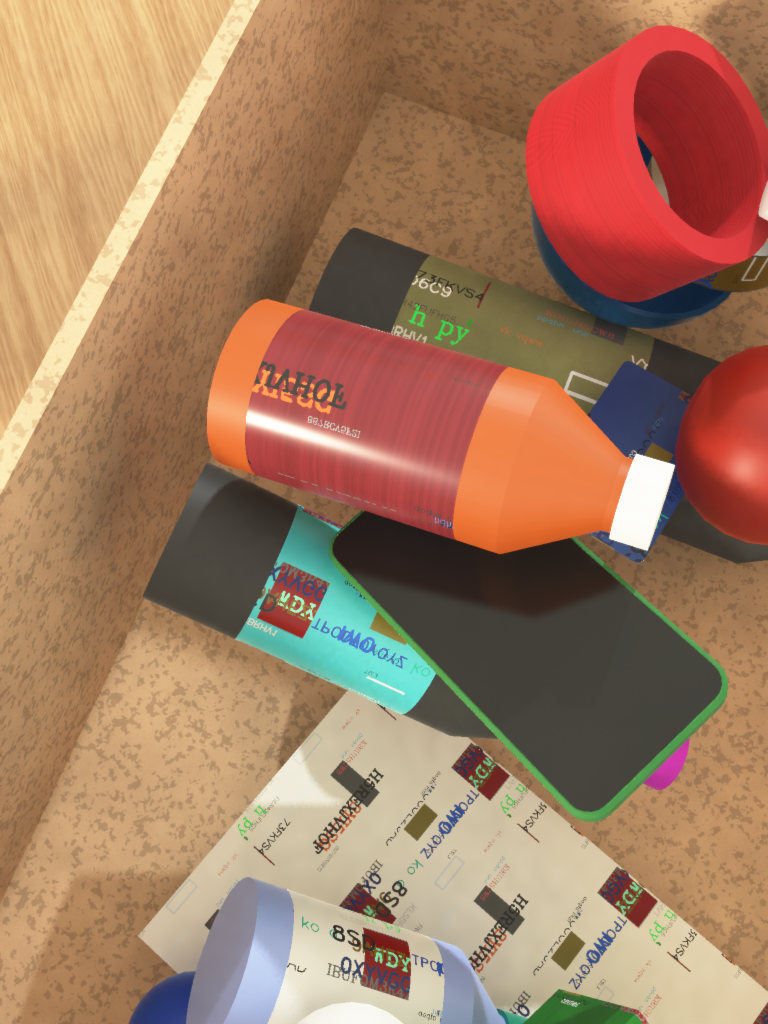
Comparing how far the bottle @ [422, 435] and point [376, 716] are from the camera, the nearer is the bottle @ [422, 435].
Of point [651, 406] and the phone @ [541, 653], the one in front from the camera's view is the phone @ [541, 653].
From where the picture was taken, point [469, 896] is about 0.512 metres away.
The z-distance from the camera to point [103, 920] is 0.525 metres.
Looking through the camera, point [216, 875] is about 0.513 metres away.
